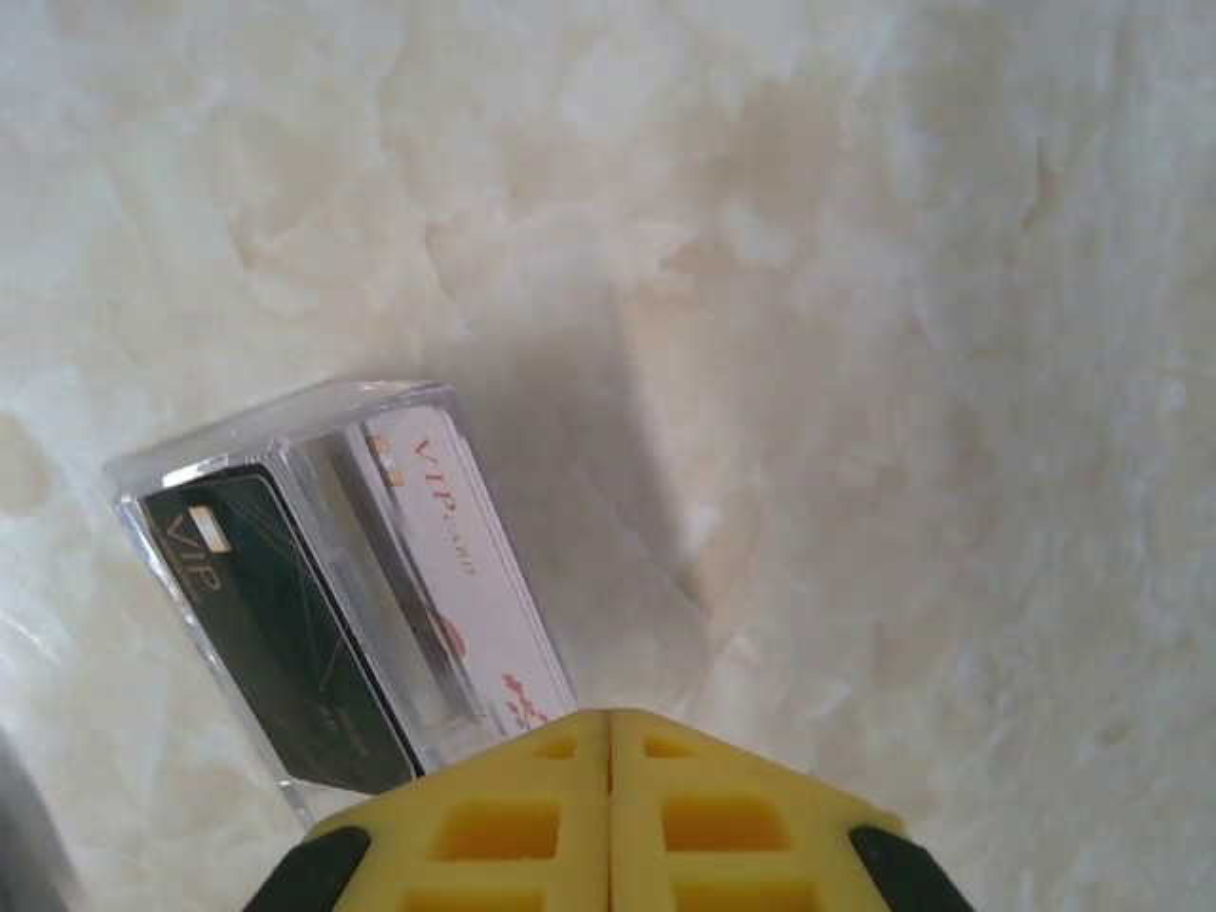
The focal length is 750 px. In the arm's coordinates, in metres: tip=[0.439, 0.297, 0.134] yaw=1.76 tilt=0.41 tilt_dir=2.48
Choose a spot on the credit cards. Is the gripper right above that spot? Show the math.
Credit cards: at (466, 570)
Where the gripper would land: (518, 590)
Gap right in the image ≈ -0.009 m
Gap up in the image ≈ 0.002 m
Image right, in the arm's axes = (cos(yaw), sin(yaw)) = (cos(1.76), sin(1.76)) = (-0.188, 0.982)
Image up, in the arm's axes = (-sin(yaw), cos(yaw)) = (-0.982, -0.188)
Move = gap right × image right + gap up × image up = -0.009 × (-0.188, 0.982) + 0.002 × (-0.982, -0.188) = (0.000, -0.009) m
Goal = tip + move = (0.439, 0.297) + (0.000, -0.009) = (0.439, 0.288) m
Length of the move = √(0.000² + (-0.009)²) = 0.009 m
Lined up (within 0.02 m)? 0.009 < 0.02, so yes
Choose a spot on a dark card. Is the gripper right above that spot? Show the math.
Dark card: at (285, 637)
Where the gripper would land: (518, 590)
Gap right in the image ≈ -0.047 m
Gap up in the image ≈ -0.016 m
Image right, in the arm's axes = (cos(yaw), sin(yaw)) = (cos(1.76), sin(1.76)) = (-0.188, 0.982)
Image up, in the arm's axes = (-sin(yaw), cos(yaw)) = (-0.982, -0.188)
Move = gap right × image right + gap up × image up = -0.047 × (-0.188, 0.982) + (-0.016) × (-0.982, -0.188) = (0.025, -0.043) m
Goal = tip + move = (0.439, 0.297) + (0.025, -0.043) = (0.464, 0.254) m
Length of the move = √(0.025² + (-0.043)²) = 0.050 m
Lined up (within 0.02 m)? 0.050 ≥ 0.02, so no
